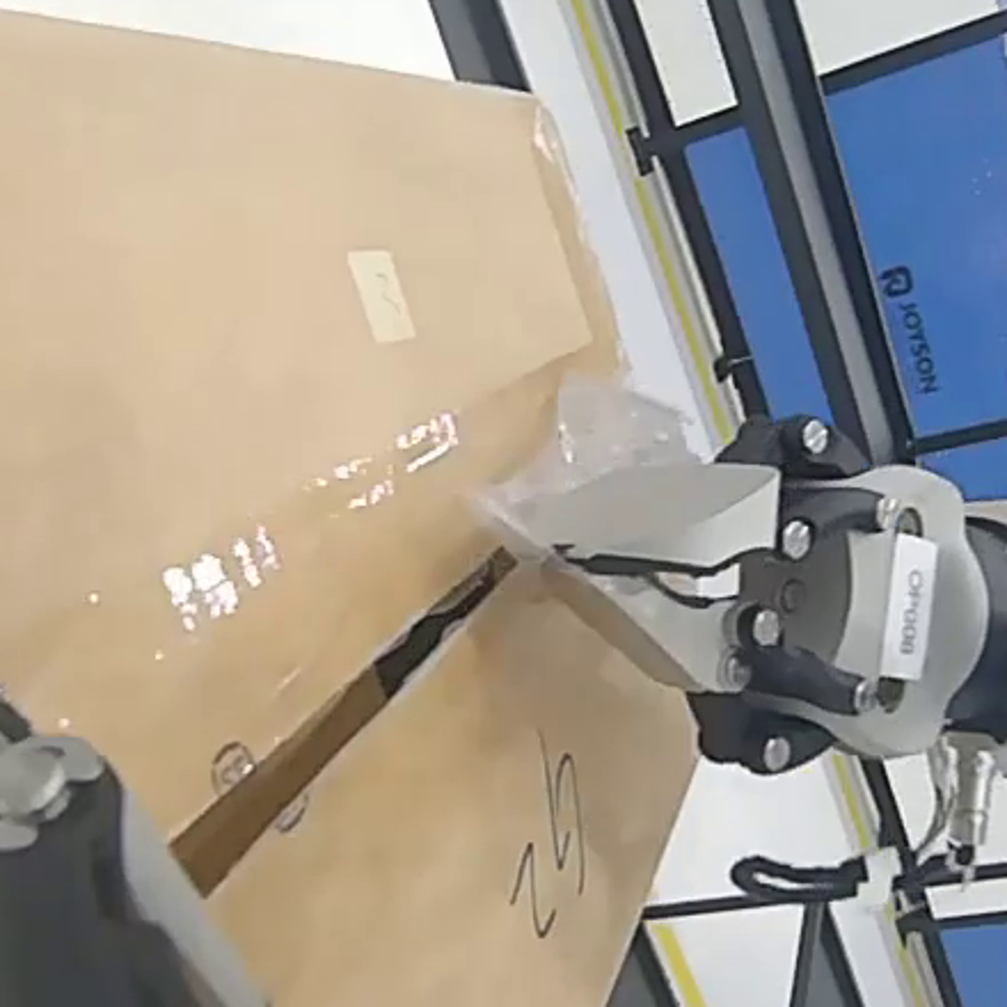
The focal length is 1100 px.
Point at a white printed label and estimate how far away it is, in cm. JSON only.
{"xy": [912, 575], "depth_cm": 27.1}
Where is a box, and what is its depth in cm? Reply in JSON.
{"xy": [159, 349], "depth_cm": 16.6}
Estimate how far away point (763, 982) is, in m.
2.48
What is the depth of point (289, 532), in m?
0.19
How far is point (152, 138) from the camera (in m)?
0.17
